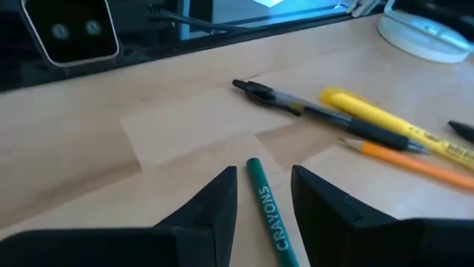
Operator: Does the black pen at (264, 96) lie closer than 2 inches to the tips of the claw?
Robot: no
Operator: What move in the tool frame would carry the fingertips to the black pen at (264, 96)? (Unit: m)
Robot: 0.006 metres right, 0.021 metres up, 0.077 metres forward.
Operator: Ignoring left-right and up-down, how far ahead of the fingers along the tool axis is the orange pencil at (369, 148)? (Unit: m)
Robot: About 0.048 metres.
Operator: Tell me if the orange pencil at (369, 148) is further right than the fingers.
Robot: yes
